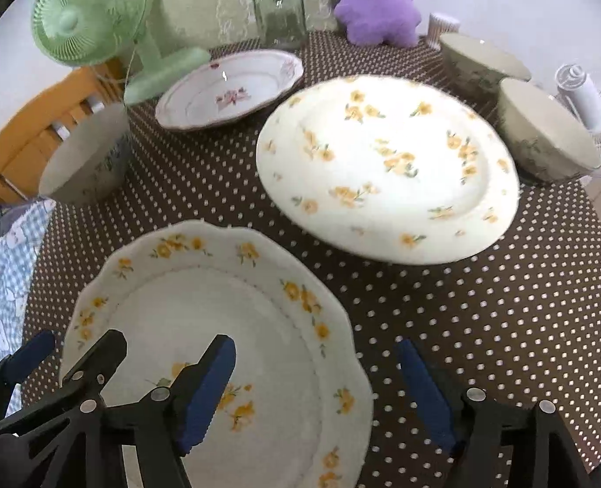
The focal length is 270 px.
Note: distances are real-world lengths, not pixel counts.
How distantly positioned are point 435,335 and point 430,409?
0.292ft

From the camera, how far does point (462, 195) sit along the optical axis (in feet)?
0.568

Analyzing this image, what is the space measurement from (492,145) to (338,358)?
0.207m

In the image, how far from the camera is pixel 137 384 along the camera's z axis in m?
0.139

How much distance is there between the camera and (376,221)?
150mm

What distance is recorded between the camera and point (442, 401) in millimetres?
62

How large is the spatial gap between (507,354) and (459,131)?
0.619ft

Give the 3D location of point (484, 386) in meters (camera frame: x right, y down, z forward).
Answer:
(0.118, 0.090, 0.125)

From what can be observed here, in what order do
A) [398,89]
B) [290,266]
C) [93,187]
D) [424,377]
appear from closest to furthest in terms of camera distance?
[424,377] < [290,266] < [93,187] < [398,89]

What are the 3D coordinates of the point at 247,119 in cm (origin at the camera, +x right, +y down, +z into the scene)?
(-5.8, -13.4, 26.4)

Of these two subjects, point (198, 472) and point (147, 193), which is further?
point (147, 193)

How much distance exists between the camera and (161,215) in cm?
21.6

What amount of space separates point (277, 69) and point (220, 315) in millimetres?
288

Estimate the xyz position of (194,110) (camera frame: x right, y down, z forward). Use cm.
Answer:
(-12.9, -16.3, 28.0)

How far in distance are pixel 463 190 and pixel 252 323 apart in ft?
0.584

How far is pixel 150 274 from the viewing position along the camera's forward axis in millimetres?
168

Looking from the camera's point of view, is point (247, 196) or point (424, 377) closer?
point (424, 377)

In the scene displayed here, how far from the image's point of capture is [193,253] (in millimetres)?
164

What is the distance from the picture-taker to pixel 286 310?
0.482 feet

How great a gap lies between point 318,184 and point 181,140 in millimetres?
184

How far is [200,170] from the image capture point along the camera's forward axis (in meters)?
0.234

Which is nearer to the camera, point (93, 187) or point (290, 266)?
point (290, 266)

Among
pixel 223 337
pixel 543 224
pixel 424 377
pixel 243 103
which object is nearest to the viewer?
pixel 424 377
